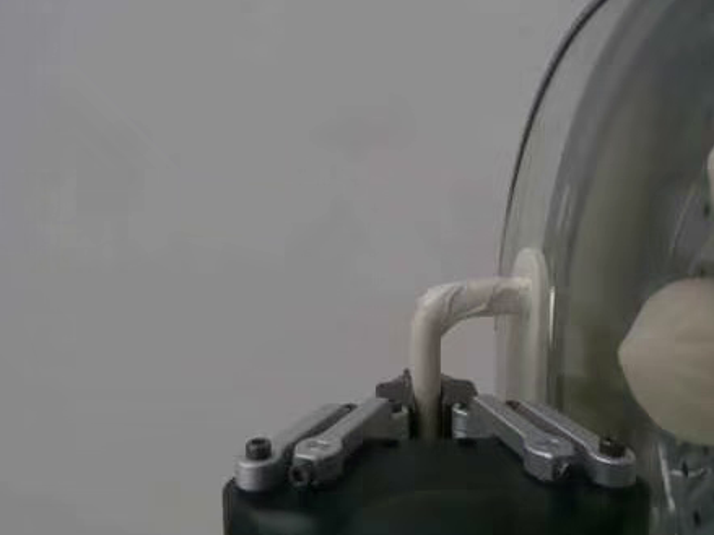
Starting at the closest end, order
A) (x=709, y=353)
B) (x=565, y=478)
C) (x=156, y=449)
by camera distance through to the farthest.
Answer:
1. (x=565, y=478)
2. (x=709, y=353)
3. (x=156, y=449)

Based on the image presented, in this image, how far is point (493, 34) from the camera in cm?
52.7

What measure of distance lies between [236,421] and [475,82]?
400mm

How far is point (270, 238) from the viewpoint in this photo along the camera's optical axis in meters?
0.514

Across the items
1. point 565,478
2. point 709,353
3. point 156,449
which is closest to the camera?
point 565,478

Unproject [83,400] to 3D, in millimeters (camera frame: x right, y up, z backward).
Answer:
(-249, -122, -505)

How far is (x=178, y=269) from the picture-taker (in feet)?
1.677

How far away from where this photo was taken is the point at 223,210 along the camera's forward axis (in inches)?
20.25

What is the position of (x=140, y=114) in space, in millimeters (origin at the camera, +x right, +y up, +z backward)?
(-204, 145, -518)

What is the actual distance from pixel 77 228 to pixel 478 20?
0.438m

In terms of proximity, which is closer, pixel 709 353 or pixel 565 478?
pixel 565 478

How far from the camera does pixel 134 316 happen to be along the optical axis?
0.509 meters

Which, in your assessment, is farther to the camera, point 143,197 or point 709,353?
point 143,197

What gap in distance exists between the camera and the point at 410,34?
524mm

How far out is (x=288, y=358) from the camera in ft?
1.666

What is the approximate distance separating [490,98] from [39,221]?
44.7cm

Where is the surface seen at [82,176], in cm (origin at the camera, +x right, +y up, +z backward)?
(-25.7, 8.5, -51.6)

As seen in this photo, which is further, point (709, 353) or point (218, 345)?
point (218, 345)

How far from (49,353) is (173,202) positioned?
17.8cm

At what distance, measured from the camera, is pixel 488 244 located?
0.519m

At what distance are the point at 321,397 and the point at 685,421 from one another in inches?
13.50

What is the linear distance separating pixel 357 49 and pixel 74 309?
1.193 feet

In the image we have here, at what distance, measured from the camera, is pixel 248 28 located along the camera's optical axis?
0.521 meters
